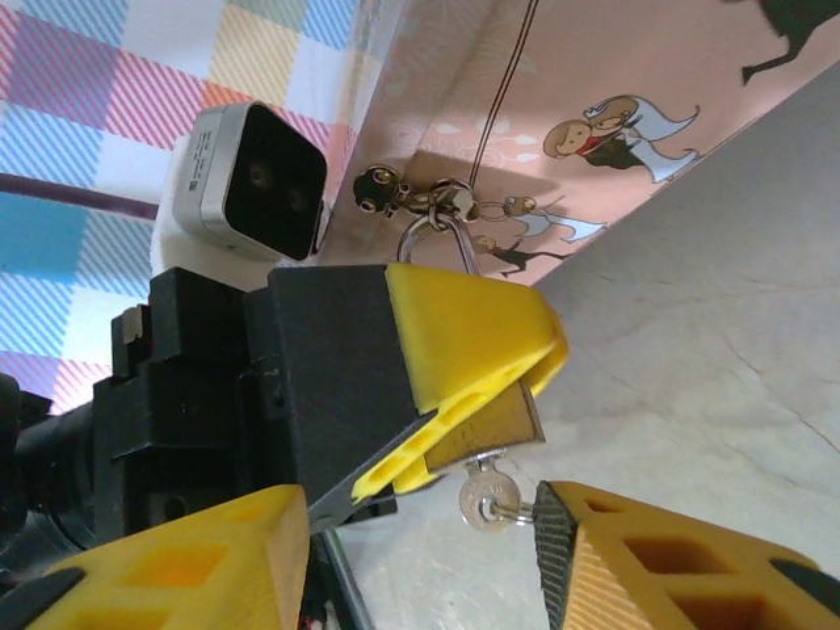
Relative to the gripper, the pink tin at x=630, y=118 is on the right.
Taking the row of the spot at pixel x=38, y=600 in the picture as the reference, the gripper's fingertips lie above it.
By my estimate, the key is 0.121 m from the camera.
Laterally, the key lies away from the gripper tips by 0.015 m right.
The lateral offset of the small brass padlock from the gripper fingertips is 0.018 m right.
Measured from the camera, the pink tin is 0.128 m away.
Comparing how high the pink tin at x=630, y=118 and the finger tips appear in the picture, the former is higher.
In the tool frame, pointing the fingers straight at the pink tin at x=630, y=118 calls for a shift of 0.052 m right and 0.060 m up.
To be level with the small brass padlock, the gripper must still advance 0.029 m.
